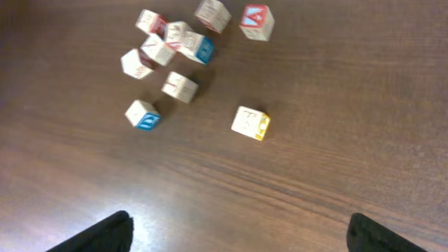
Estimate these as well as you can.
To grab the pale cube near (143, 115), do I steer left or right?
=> left
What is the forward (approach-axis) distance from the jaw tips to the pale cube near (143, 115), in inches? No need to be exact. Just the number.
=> 10
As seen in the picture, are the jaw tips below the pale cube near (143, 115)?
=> yes
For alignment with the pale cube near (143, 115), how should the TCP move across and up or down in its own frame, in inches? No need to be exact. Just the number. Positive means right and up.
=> -5, -2
